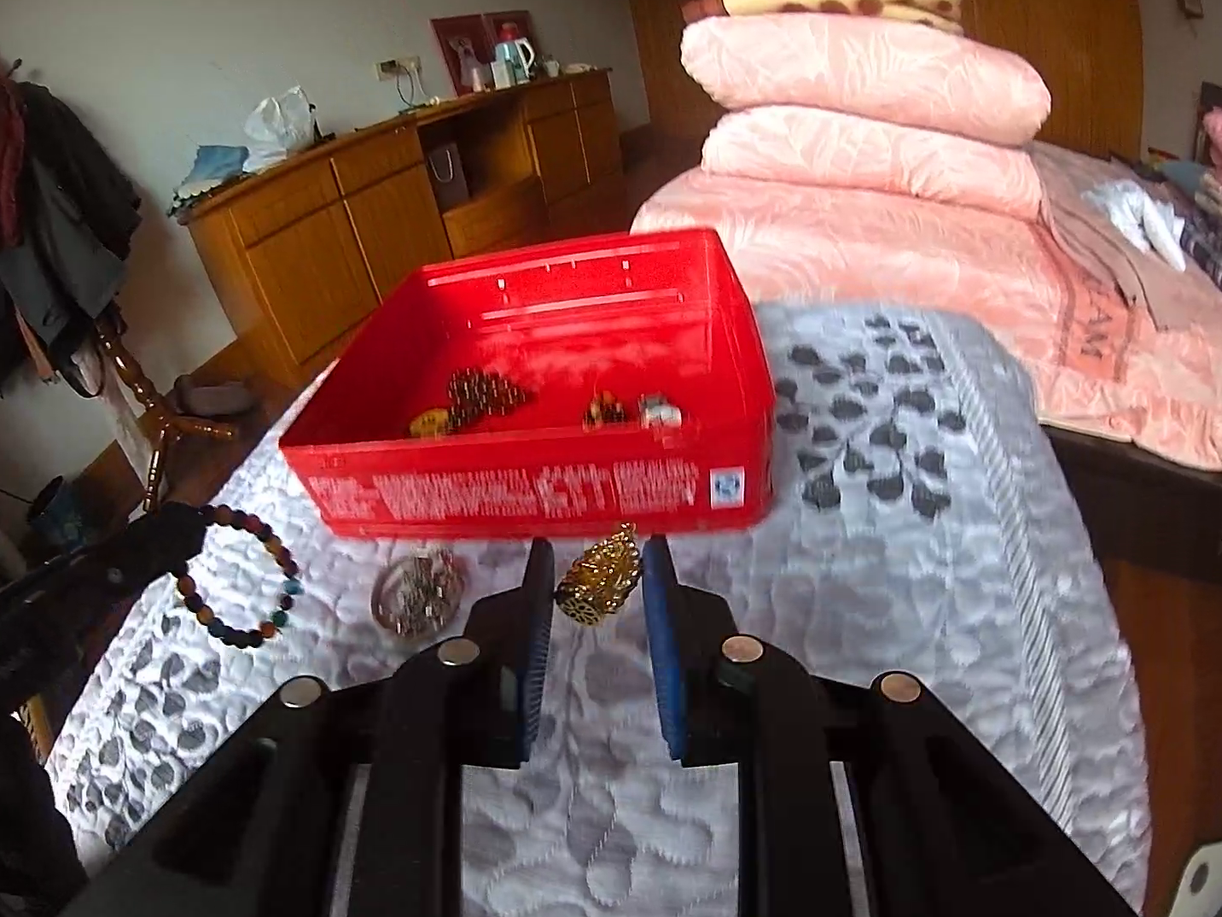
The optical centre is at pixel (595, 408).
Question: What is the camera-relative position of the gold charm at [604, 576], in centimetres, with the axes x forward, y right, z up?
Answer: (12.5, 0.2, -3.9)

